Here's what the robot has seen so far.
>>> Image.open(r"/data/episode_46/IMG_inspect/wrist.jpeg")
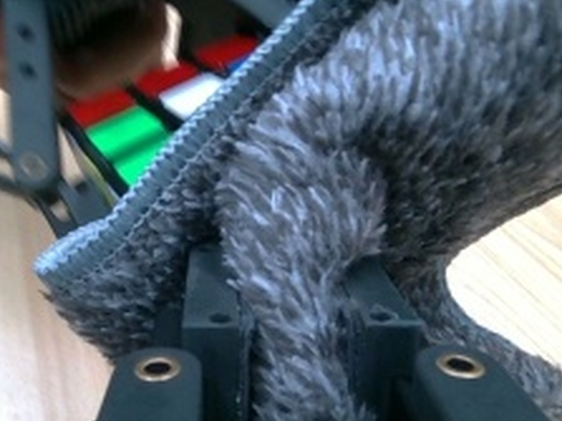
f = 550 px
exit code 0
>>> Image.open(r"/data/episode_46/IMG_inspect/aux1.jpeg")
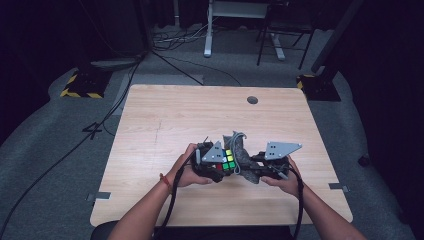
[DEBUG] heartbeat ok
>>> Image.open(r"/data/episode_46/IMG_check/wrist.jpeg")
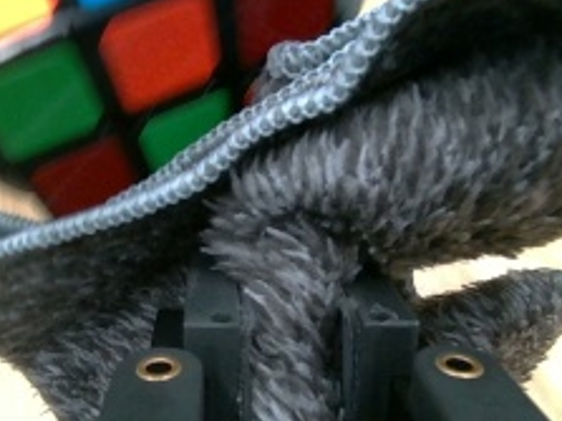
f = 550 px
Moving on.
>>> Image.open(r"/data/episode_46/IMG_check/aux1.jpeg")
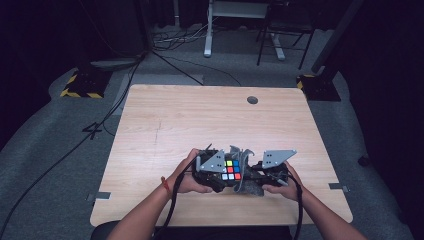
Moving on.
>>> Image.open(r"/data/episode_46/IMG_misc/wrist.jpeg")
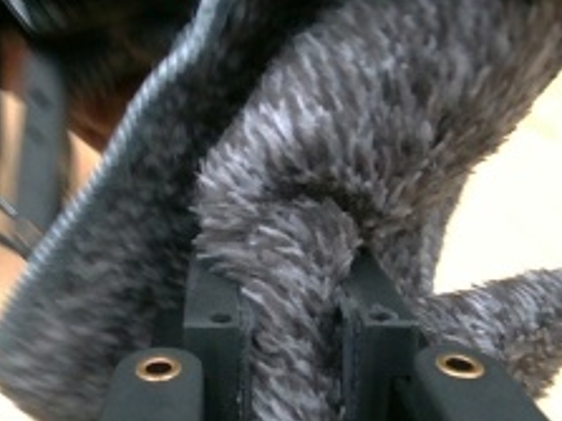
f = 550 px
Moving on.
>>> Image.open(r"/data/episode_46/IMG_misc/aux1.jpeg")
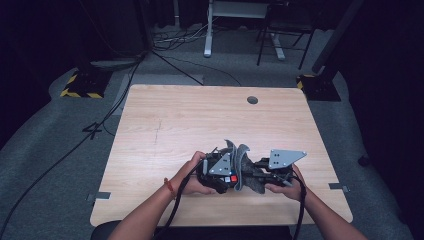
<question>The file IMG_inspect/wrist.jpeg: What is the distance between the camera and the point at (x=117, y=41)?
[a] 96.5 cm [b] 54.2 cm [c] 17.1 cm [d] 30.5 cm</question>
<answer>[c]</answer>
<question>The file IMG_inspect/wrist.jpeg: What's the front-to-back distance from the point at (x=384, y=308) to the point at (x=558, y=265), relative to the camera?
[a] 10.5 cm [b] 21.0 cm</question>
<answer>[b]</answer>
